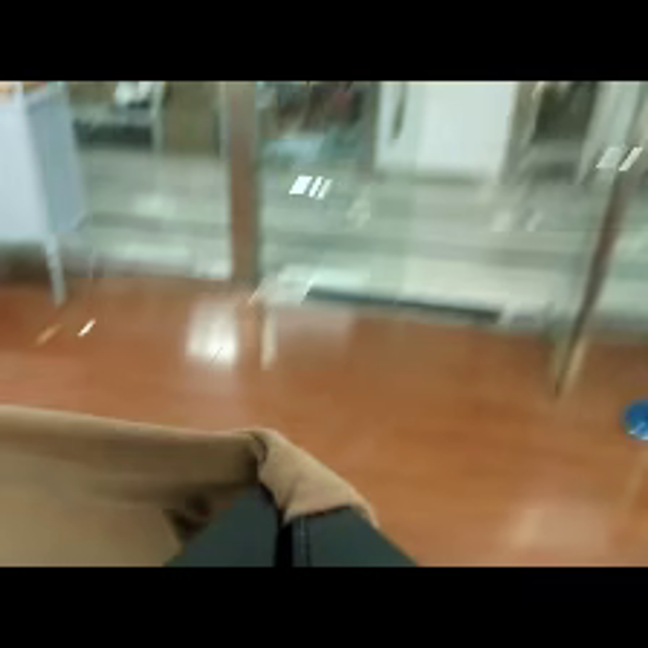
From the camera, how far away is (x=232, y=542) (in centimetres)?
14.2

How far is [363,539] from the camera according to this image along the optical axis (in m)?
0.145
